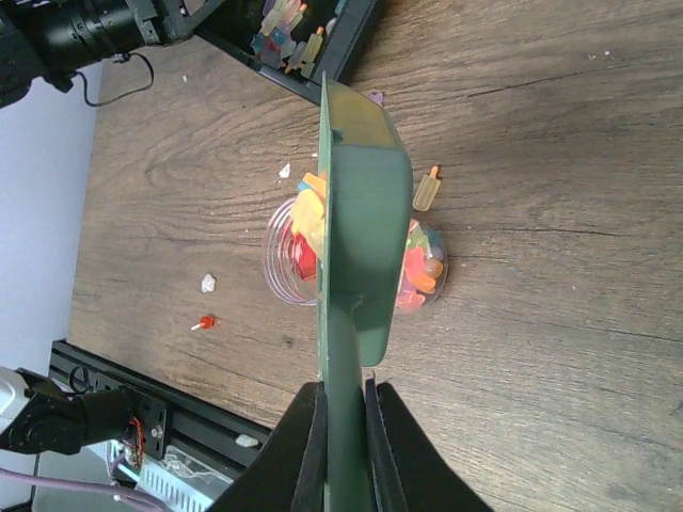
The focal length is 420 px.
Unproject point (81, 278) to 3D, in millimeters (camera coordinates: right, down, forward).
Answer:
(-440, 39, 705)

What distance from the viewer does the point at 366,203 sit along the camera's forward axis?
0.10 m

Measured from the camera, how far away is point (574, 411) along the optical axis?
0.25 meters

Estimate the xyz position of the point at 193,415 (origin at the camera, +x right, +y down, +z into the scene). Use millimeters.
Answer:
(-171, 188, 486)

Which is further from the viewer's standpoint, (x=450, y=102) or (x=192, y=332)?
(x=192, y=332)

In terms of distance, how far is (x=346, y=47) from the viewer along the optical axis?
13.81 inches

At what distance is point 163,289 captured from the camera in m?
0.55

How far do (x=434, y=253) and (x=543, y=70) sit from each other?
14.6 cm

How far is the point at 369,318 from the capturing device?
0.13 metres

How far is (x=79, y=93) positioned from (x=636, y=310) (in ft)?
2.97

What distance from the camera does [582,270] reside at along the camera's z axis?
25.9cm

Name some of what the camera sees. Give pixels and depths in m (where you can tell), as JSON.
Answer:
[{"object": "small clear jar", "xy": [280, 261]}, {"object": "green scoop", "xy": [365, 213], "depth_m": 0.106}, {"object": "yellow ice lolly", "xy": [427, 190], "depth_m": 0.327}]

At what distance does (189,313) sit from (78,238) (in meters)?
0.42

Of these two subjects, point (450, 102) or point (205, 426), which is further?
point (205, 426)

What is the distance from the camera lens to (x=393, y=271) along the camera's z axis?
118 millimetres

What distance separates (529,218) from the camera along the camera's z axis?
281mm

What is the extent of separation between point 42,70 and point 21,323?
52.6 centimetres

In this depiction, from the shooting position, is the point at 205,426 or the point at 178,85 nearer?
the point at 205,426
